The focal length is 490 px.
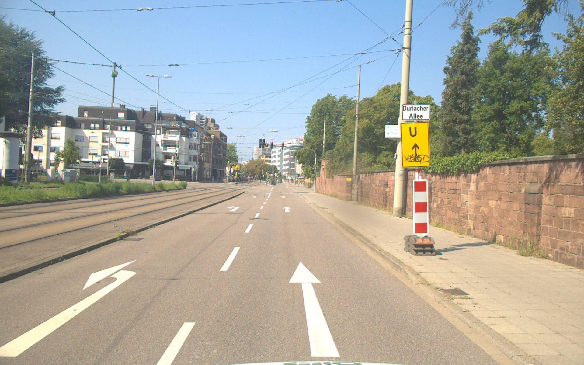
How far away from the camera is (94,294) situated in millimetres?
6401

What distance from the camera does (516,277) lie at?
760 centimetres

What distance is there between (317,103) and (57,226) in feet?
204

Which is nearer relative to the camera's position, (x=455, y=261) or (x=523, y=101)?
(x=455, y=261)

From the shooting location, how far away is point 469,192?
13884 mm

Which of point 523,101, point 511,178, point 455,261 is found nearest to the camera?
point 455,261

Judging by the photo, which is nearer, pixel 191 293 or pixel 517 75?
pixel 191 293

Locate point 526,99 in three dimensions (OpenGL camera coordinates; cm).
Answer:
(2352, 778, -5040)

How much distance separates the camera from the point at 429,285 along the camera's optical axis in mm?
7058

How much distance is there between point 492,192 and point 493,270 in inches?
148

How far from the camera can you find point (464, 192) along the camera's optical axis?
14.2 meters

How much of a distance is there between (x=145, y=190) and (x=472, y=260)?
33967 mm

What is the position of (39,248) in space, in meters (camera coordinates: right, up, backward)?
(-5.18, -1.32, -9.90)

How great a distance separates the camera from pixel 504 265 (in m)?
8.57

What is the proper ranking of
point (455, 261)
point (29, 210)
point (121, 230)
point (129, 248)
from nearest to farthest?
1. point (455, 261)
2. point (129, 248)
3. point (121, 230)
4. point (29, 210)

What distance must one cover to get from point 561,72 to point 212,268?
13689mm

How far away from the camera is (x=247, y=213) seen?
23482 millimetres

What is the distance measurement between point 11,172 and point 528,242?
40103 mm

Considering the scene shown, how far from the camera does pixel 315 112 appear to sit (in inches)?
2891

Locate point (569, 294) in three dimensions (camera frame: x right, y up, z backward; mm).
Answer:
(3623, -1451, -6515)

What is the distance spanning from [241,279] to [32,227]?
28.4ft

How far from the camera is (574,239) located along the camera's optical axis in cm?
887

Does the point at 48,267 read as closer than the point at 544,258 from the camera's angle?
Yes
